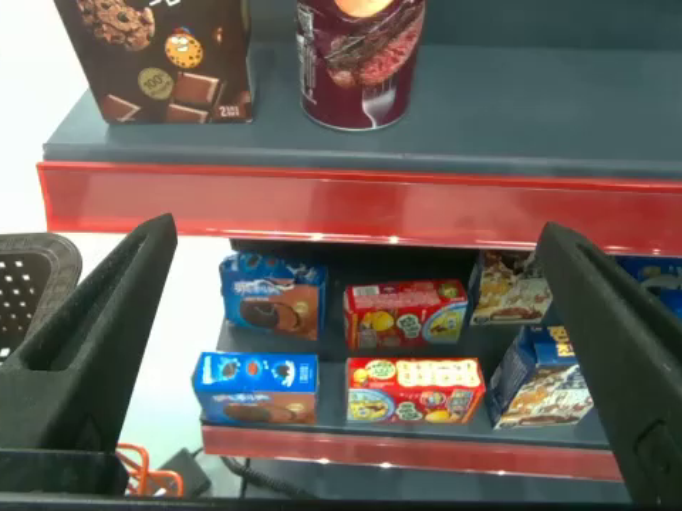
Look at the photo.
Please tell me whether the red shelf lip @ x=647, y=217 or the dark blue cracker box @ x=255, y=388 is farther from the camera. dark blue cracker box
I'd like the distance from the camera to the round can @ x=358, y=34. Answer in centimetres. 23.0
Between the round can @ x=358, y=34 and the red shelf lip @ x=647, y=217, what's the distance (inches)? 7.2
